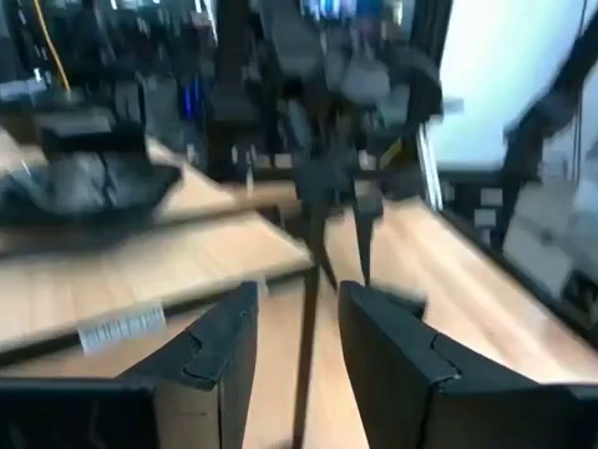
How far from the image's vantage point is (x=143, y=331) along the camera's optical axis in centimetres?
16.4

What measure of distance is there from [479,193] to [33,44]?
3.618m

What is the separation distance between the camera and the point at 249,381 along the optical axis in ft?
0.287

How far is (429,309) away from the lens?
0.458 metres

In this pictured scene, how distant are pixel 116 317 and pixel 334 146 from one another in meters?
0.289

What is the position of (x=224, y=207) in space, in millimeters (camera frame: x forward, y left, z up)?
(256, 48, 11)

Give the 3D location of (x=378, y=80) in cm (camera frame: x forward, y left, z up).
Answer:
(38.4, -7.3, 13.4)

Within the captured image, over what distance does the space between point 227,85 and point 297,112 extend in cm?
30.4

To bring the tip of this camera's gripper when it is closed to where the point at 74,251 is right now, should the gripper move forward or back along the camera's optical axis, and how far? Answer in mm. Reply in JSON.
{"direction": "forward", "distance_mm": 87}

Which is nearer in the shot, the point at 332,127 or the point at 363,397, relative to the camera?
the point at 363,397

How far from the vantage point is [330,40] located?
378 mm

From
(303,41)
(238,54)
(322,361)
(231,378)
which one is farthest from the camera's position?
(238,54)

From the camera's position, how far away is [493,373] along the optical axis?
60 mm

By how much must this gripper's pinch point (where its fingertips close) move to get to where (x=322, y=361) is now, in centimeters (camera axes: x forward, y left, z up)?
(24.8, -1.9, -10.0)

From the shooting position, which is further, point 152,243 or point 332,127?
point 332,127

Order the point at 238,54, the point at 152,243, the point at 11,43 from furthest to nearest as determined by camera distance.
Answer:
the point at 11,43
the point at 238,54
the point at 152,243

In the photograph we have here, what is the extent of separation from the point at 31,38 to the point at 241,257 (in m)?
3.862

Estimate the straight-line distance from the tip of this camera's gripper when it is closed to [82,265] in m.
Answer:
0.131

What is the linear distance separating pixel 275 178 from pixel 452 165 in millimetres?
368

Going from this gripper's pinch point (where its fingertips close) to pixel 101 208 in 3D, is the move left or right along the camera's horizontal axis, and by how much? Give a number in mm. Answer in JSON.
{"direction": "left", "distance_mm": 95}

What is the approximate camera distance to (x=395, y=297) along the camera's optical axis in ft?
1.357

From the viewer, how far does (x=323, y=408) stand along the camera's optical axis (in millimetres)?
311

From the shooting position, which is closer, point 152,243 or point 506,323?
point 152,243

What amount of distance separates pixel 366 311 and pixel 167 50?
12.199 feet

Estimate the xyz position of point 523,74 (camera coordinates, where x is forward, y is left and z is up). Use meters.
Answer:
(1.960, -1.037, 0.696)

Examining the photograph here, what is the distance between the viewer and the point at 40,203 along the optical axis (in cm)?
18.6

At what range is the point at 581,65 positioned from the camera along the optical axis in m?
0.778
